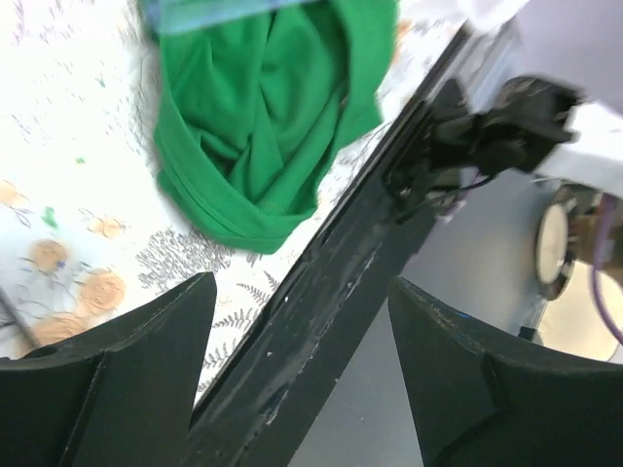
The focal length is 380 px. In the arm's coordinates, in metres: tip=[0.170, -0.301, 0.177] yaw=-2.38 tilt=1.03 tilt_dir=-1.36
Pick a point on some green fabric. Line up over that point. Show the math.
Green fabric: at (269, 91)
Where the gripper would land: (154, 251)
Offset right in the image: about 0.063 m
Offset up in the image: about 0.113 m
Image right, in the arm's axes = (cos(yaw), sin(yaw)) = (cos(-2.38), sin(-2.38)) = (-0.724, -0.690)
Image up, in the arm's axes = (-sin(yaw), cos(yaw)) = (0.690, -0.724)
Move = offset right * image right + offset up * image up = 0.063 * (-0.724, -0.690) + 0.113 * (0.690, -0.724) = (0.032, -0.125) m
Goal = tip + move = (0.170, -0.301) + (0.032, -0.125) = (0.202, -0.426) m
Distance to move = sqrt(0.032^2 + (-0.125)^2) = 0.129 m
Already lined up (within 0.02 m)? 0.129 >= 0.02, so no
